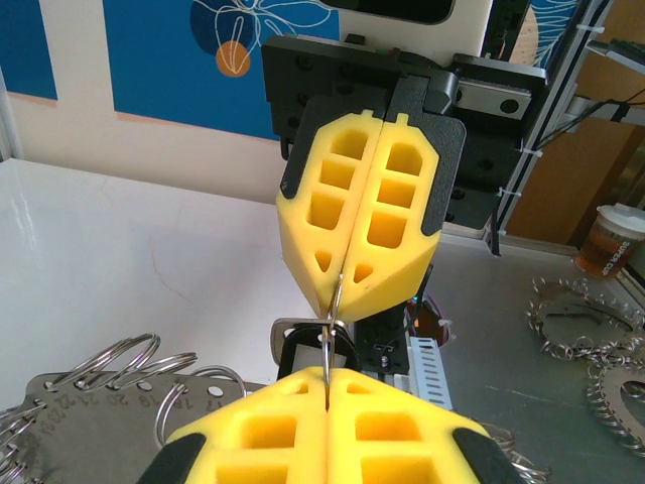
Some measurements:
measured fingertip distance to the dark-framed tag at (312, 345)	0.035 m.
